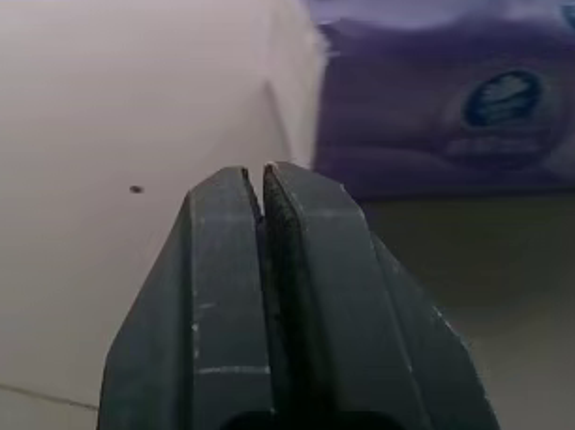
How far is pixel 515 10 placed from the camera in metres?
0.269

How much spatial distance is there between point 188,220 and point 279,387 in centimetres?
2.1

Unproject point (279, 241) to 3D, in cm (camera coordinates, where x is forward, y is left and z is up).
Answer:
(7.6, 0.1, -0.3)

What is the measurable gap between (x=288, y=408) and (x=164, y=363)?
0.42 inches

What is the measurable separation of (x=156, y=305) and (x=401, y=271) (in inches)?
1.01

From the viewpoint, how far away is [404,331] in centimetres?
6.8

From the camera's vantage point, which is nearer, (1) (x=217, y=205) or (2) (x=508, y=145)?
(1) (x=217, y=205)

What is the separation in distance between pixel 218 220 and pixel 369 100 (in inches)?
7.53

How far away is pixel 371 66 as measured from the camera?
0.830 ft

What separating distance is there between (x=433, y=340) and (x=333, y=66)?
0.193 m

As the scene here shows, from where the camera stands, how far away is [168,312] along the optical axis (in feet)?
0.216

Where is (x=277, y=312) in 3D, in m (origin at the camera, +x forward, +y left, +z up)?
(0.068, 0.001, -0.009)

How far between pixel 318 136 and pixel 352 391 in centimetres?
21.1

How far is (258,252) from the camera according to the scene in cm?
7.4

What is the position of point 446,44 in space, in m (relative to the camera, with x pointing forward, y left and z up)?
(0.253, -0.053, 0.058)

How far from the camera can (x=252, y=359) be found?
0.063 meters

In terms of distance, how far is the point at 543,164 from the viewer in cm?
29.1

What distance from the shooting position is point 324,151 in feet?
0.890

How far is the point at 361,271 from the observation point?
2.88 inches
